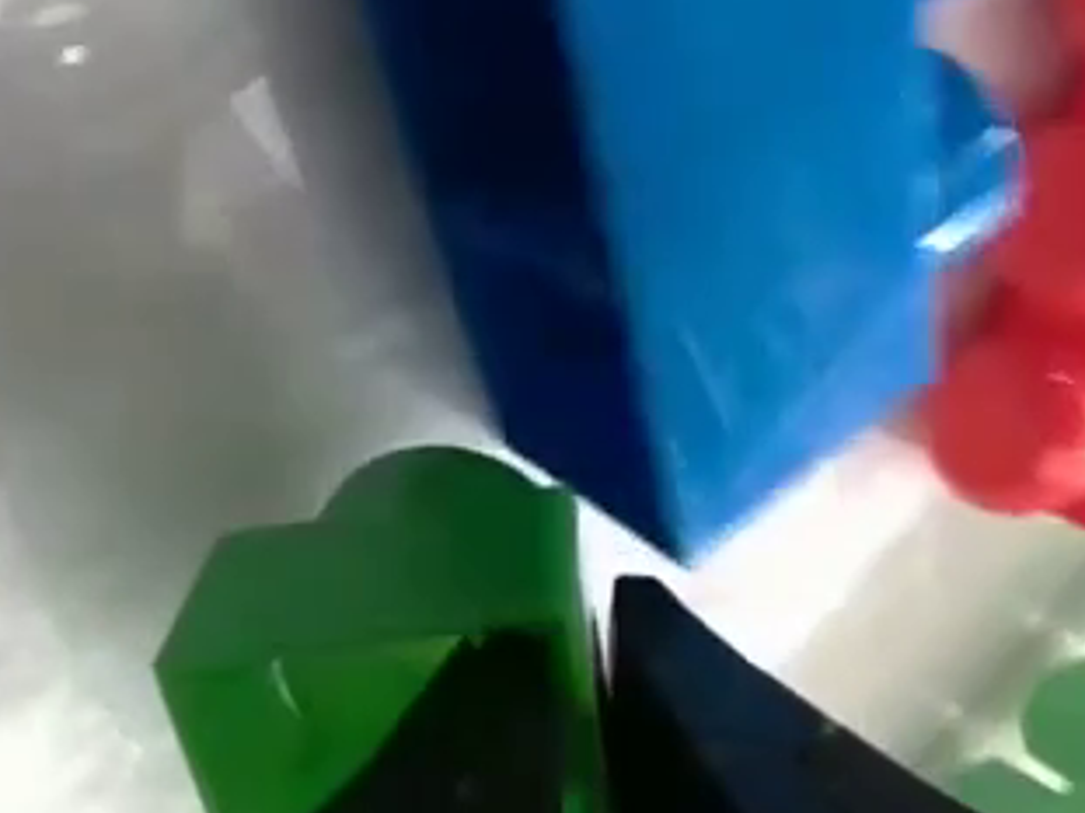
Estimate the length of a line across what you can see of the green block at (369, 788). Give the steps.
Physical size: about 3.2 cm
Endpoints: (209, 812), (599, 755)
Size in pixels = sqrt((599 - 209)^2 + (812 - 755)^2) = 394 px
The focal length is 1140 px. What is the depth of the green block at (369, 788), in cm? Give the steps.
Depth = focal length * physical size / size in pixels = 1140 * 3.2 / 394 = 9.3 cm
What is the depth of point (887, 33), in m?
0.093
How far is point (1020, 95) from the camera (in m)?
0.162
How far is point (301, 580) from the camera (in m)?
0.097
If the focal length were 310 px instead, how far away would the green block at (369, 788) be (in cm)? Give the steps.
Depth = focal length * physical size / size in pixels = 310 * 3.2 / 394 = 2.5 cm
